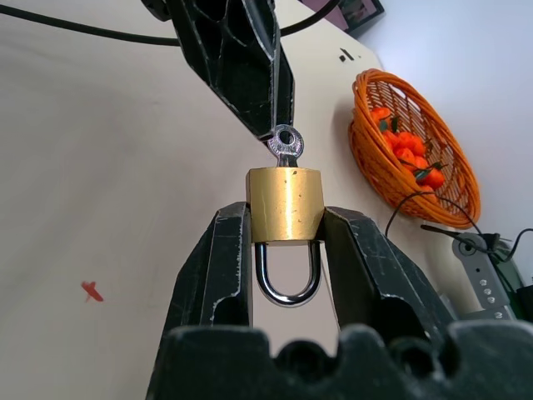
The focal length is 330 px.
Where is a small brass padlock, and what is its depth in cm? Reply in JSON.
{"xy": [284, 193], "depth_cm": 9.6}
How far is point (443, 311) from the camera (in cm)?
6.4
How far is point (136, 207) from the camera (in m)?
0.239
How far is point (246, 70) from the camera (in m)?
0.099
